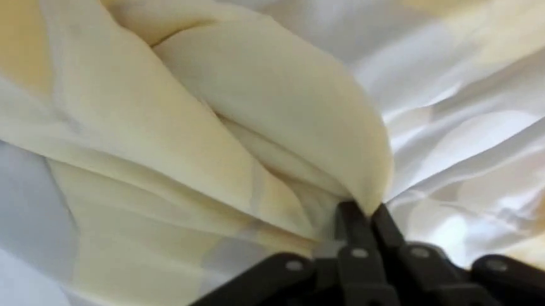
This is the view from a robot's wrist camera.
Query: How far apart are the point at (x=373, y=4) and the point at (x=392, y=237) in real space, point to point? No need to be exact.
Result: Estimated: 24 centimetres.
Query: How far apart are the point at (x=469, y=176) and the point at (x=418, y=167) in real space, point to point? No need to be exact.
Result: Estimated: 7 centimetres.
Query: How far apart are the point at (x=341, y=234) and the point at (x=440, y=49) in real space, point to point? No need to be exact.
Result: Estimated: 27 centimetres.
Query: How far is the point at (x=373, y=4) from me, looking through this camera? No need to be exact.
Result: Its depth is about 34 centimetres.
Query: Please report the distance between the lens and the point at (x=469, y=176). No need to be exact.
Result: Approximately 48 centimetres.
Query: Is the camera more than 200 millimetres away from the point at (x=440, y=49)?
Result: yep
